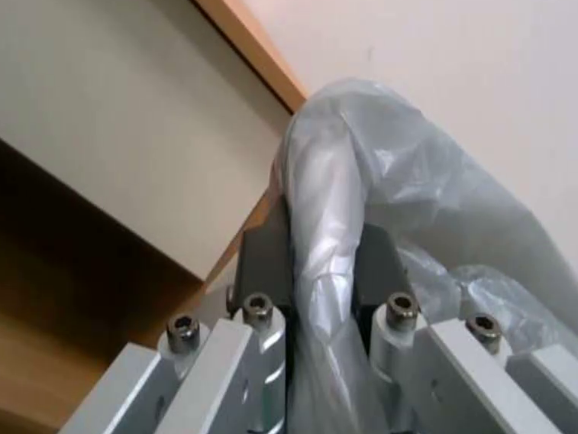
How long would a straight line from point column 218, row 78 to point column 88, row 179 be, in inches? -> 5 inches
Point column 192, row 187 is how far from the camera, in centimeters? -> 31 centimeters
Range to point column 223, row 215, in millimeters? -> 326 millimeters
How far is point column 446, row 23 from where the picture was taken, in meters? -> 0.67 meters
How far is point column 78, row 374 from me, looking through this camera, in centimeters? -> 45 centimeters
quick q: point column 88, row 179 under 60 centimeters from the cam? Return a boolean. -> True
